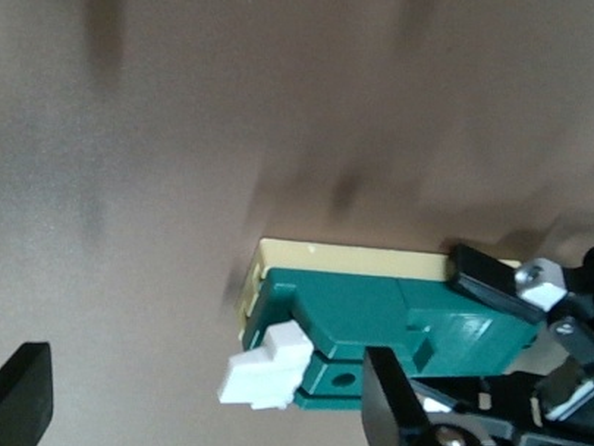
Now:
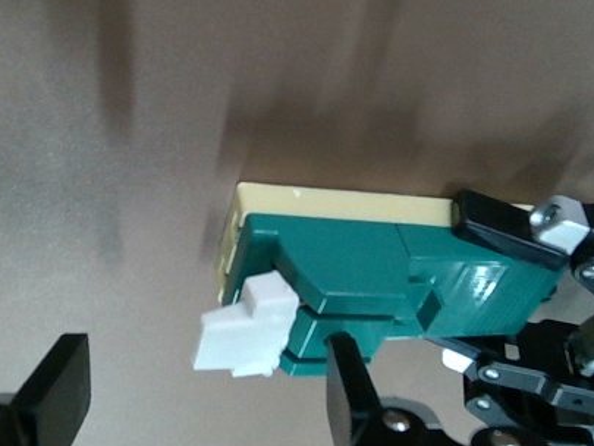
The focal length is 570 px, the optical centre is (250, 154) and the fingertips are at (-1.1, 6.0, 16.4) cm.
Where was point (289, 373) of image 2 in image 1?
[301, 407]
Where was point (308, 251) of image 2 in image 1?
[321, 303]
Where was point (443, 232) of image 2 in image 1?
[438, 286]
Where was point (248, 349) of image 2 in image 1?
[267, 387]
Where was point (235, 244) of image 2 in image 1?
[256, 292]
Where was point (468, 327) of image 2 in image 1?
[457, 369]
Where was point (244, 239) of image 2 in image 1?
[265, 290]
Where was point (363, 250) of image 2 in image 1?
[368, 302]
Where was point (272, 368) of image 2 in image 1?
[287, 402]
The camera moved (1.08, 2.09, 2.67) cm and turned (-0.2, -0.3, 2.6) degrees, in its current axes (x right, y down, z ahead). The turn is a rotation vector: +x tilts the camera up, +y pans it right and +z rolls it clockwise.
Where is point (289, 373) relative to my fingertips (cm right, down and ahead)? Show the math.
In image 1: (301, 407)
Lens distortion: small
Without the rotation = (301, 407) rotated by (0.2, 0.3, -2.6) degrees = (315, 402)
Shift in y = 402 − 373 = 29 px
Pixels from centre = 402 − 154 = 248 px
Depth = (focal length × move down − pixels from centre × move ahead) ÷ shift = (570 × 2.09 − 248 × 2.67) ÷ 29 = (1191.3 − 662.16) ÷ 29 = 529.14 ÷ 29 = 18.2 cm
Right of the camera = (x − centre x) × depth ÷ focal length = (289 − 250) × 18.2 ÷ 570 = 1.2 cm
Down from the camera = (y − centre y) × depth ÷ focal length = (373 − 154) × 18.2 ÷ 570 = 7.0 cm
Offset = (right, down, depth) − fingertips = (1.2, 7.0, 18.2) − (-1.1, 6.0, 16.4) = (2.3, 1.0, 1.8) cm
If I closed now, would that point be between the fingertips? no
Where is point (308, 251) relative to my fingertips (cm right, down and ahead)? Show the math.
In image 1: (321, 303)
Lens distortion: small
Without the rotation = (321, 303) rotated by (0.2, 0.3, -2.6) degrees = (331, 298)
Shift in y = 298 − 251 = 47 px
Pixels from centre = 298 − 154 = 144 px
Depth = (focal length × move down − pixels from centre × move ahead) ÷ shift = (570 × 2.09 − 144 × 2.67) ÷ 47 = (1191.3 − 384.48) ÷ 47 = 806.82 ÷ 47 = 17.2 cm
Right of the camera = (x − centre x) × depth ÷ focal length = (308 − 250) × 17.2 ÷ 570 = 1.8 cm
Down from the camera = (y − centre y) × depth ÷ focal length = (251 − 154) × 17.2 ÷ 570 = 2.9 cm
Offset = (right, down, depth) − fingertips = (1.8, 2.9, 17.2) − (-1.1, 6.0, 16.4) = (2.9, -3.1, 0.8) cm
If I closed now, would that point be between the fingertips? no
